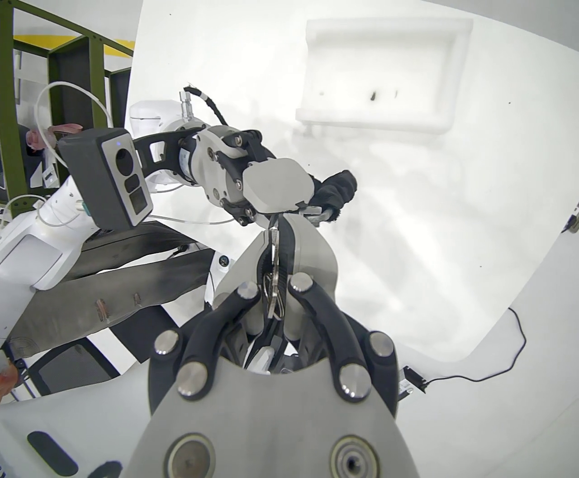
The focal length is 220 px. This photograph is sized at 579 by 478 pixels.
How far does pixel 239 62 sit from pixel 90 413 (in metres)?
0.648

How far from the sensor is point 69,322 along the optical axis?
610 millimetres

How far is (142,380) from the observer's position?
14.11 inches

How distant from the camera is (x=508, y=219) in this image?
338 mm

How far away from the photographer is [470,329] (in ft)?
1.305

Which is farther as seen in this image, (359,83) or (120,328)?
(120,328)

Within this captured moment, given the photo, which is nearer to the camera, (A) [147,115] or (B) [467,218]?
(A) [147,115]

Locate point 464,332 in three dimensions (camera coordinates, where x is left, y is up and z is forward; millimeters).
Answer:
(-379, -203, 403)

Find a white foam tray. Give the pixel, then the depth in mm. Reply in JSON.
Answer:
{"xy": [384, 76], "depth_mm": 353}

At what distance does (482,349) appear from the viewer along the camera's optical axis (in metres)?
0.960

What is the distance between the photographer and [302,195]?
166 mm

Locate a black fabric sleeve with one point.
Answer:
(336, 192)

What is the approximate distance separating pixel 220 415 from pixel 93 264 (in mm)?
920

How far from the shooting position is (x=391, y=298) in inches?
17.50

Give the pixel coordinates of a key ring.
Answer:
(272, 289)

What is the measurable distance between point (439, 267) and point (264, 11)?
60.7 cm

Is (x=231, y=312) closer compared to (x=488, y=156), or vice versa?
(x=231, y=312)

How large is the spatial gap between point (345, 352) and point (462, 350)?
0.546 m

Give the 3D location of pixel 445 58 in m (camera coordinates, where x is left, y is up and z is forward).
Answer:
(-0.272, 0.280, 0.313)

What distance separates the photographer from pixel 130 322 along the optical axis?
1.059 m
